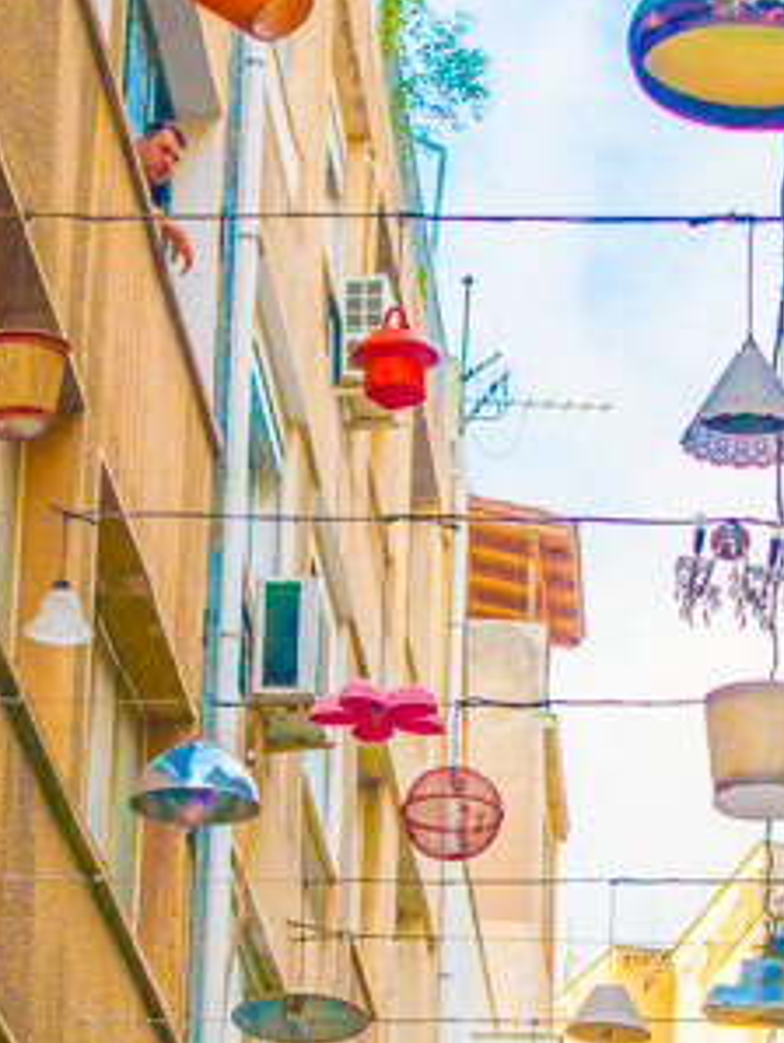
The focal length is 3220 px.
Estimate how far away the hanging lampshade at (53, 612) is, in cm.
918.8
